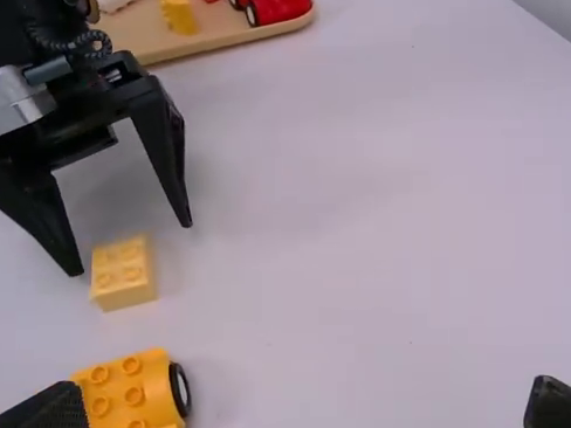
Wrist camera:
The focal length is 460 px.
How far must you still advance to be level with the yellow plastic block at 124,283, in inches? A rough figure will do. around 6 inches
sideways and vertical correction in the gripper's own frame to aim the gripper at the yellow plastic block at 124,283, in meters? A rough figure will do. 0.10 meters left / 0.07 meters down
